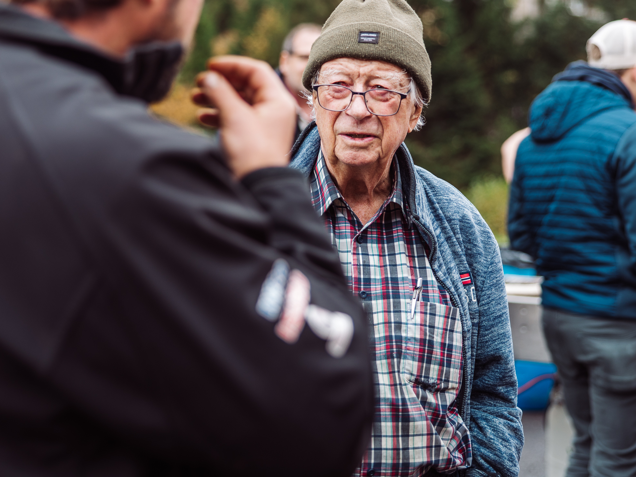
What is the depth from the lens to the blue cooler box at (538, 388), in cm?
539.1
